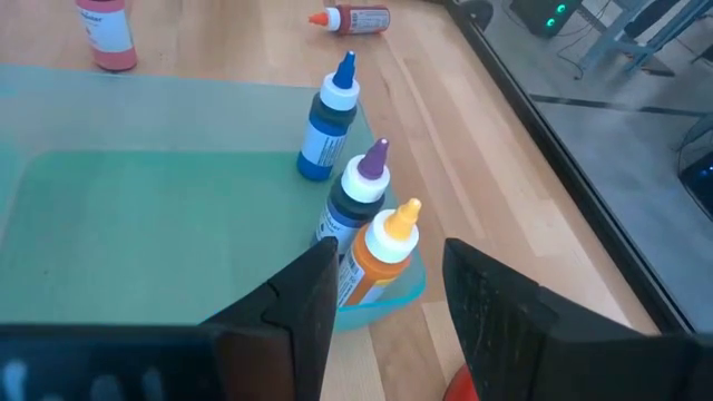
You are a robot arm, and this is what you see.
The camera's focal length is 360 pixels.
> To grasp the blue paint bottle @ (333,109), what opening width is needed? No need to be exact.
about 3 centimeters
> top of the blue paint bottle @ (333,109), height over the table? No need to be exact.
about 11 centimeters
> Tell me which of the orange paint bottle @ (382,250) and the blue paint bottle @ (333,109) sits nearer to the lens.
the orange paint bottle
